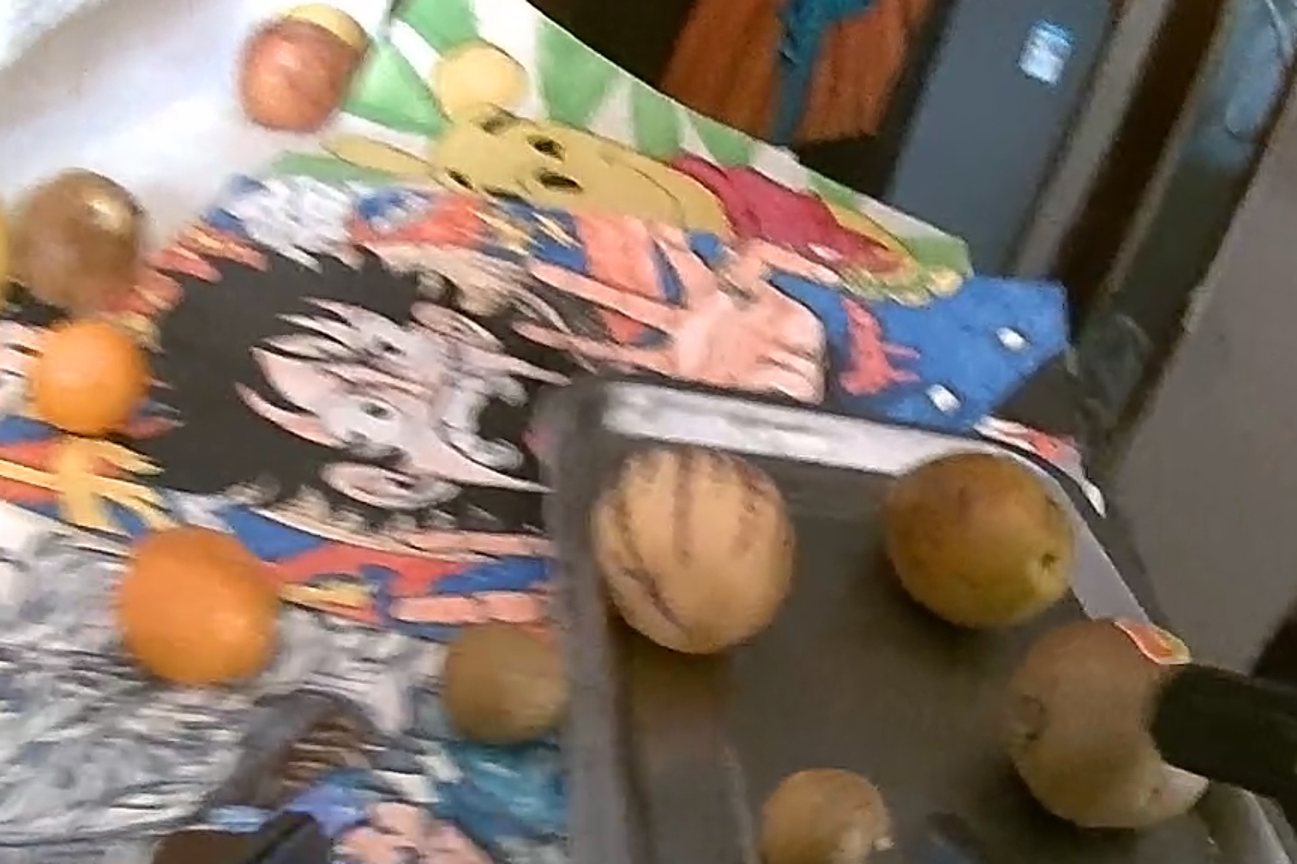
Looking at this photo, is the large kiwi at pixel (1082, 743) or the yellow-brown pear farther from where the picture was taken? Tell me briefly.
It's the yellow-brown pear.
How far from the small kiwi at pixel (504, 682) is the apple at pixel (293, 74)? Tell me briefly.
Estimated: 17 inches.
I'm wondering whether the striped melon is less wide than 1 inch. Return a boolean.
false
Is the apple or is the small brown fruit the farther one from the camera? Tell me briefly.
The apple sits farther back.
